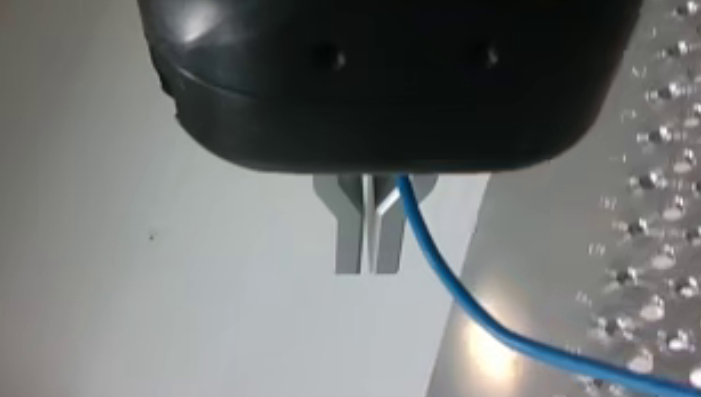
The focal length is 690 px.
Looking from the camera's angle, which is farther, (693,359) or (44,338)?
(44,338)

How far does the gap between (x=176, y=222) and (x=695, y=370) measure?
1182 mm

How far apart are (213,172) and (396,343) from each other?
0.534 m

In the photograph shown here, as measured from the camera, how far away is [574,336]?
26.3 centimetres

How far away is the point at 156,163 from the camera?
1.433m

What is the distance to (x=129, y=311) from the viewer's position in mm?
1299

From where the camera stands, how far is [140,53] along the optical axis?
1.618m

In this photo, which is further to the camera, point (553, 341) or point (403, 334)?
point (403, 334)

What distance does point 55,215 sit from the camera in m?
1.517

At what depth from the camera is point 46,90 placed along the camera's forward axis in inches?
68.39

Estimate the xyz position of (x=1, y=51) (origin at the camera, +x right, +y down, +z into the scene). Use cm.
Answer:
(-97.3, -41.0, 191.5)

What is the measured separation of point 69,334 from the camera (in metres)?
1.347

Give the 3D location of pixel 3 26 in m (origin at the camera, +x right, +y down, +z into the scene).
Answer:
(-0.990, -0.492, 1.965)

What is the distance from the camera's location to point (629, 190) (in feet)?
0.913

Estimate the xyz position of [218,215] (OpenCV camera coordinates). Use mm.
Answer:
(-248, 32, 1289)

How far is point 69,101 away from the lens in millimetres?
1670

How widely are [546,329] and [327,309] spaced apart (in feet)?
2.777

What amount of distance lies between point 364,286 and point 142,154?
25.49 inches

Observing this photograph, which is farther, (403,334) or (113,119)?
(113,119)

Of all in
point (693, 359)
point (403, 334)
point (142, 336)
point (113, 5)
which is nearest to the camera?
point (693, 359)

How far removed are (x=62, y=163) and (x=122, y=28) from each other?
367 mm

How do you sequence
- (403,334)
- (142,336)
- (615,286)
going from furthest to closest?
(142,336) > (403,334) > (615,286)

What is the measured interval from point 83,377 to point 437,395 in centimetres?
117.7
